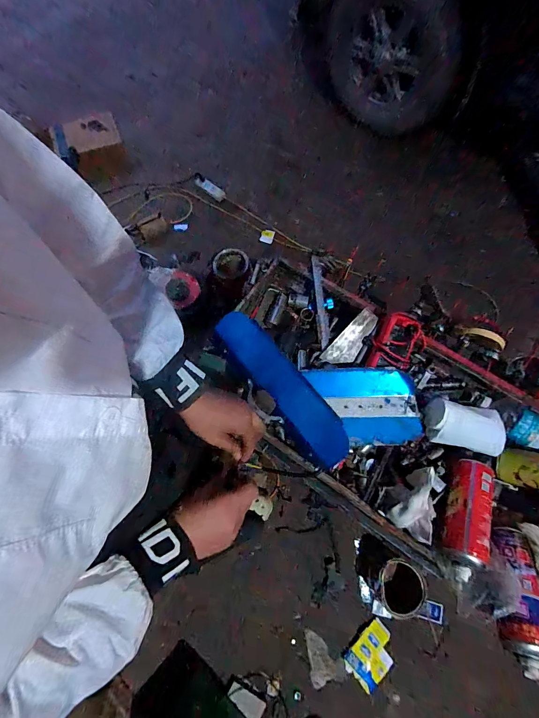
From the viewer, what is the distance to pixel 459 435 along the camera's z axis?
621 millimetres

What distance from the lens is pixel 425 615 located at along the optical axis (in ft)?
3.752

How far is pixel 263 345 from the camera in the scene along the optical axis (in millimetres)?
460

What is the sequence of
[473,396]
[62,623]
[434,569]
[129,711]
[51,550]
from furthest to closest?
[129,711] → [473,396] → [434,569] → [62,623] → [51,550]

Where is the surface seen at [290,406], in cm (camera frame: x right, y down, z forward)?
(2.8, 6.4, 45.2)

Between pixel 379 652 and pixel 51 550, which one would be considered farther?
pixel 379 652

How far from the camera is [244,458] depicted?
0.480m

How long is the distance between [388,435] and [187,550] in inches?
15.18

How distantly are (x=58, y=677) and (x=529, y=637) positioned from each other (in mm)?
568

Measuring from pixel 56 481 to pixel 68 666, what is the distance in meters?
0.218

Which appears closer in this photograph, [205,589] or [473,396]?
[473,396]

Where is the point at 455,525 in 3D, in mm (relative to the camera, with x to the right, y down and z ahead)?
(298, 266, 546)

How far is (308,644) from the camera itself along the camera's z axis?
114.9 centimetres

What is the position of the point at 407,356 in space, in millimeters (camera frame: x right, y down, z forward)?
(266, -4, 661)

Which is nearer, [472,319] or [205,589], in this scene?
[472,319]

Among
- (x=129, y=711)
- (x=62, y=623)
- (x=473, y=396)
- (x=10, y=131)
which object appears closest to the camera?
(x=10, y=131)

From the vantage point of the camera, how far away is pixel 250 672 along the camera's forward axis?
1.120 m

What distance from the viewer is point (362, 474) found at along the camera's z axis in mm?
650

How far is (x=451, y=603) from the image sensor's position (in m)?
1.199

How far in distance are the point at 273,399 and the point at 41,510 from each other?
0.299 m

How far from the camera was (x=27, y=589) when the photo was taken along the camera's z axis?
0.610ft

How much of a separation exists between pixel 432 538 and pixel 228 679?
3.349 feet

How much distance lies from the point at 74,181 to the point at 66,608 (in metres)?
0.388
